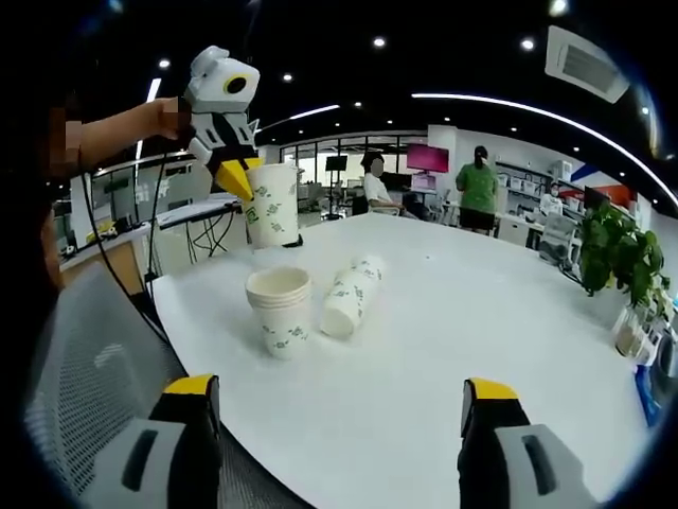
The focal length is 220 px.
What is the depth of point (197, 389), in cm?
7.5
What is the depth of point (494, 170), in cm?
182.2
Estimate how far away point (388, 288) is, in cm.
43.9
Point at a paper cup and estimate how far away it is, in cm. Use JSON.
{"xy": [352, 294], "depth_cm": 29.8}
